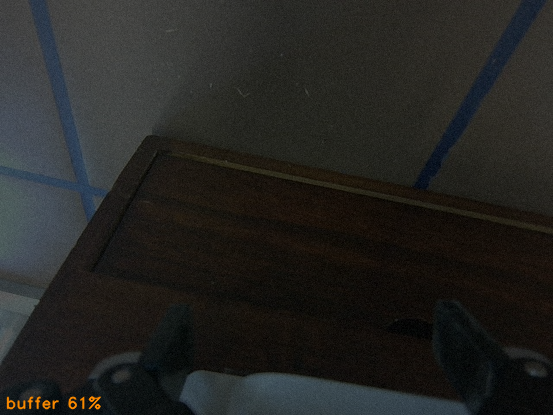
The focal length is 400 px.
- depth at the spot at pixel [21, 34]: 0.231 m
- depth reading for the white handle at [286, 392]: 0.148 m
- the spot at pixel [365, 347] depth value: 0.175 m
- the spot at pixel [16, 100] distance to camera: 0.267 m
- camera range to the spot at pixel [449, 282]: 0.221 m
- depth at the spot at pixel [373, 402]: 0.149 m
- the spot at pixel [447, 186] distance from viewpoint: 0.266 m
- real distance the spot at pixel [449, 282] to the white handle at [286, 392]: 0.119 m
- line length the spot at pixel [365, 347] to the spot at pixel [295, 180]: 0.117 m
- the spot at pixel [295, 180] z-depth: 0.258 m
